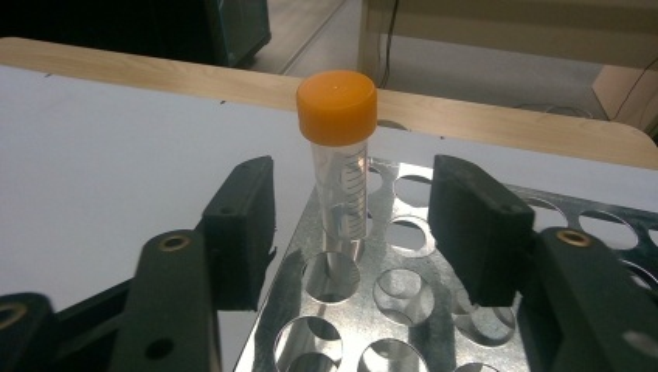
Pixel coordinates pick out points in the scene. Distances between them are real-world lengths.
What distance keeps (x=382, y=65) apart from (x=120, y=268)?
58.50 inches

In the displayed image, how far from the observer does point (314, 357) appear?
3.60 inches

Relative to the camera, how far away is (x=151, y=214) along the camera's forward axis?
0.721ft

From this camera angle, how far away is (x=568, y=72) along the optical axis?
1.908 meters

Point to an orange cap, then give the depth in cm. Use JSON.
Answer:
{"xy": [337, 110], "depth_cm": 8.2}

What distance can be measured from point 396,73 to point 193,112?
1707 mm

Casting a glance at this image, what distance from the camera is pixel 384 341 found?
9.4 cm

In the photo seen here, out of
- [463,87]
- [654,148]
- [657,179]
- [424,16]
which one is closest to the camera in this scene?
[657,179]

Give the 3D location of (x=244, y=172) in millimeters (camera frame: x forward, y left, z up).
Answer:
(93, 23, 4)

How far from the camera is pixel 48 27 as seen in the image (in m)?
1.041

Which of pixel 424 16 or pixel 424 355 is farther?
pixel 424 16

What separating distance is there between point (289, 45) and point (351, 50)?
0.376 meters

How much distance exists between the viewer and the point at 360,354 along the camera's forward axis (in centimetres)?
9.2

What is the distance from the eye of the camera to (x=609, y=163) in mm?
269

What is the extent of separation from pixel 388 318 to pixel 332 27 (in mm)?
2460

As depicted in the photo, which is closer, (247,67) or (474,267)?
(474,267)

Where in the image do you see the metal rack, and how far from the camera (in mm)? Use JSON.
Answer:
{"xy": [435, 324], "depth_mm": 98}

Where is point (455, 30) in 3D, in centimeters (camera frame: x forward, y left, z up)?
(126.4, -47.7, 58.7)

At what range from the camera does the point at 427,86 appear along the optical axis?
175.0 centimetres
